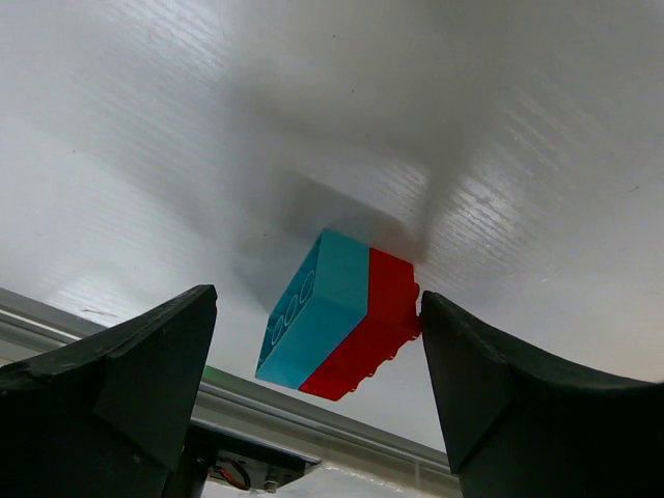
<question>How big is the sideways gap from the hand to the teal-blue brick, and which way?</question>
<answer>Close to 0.4 cm right.</answer>
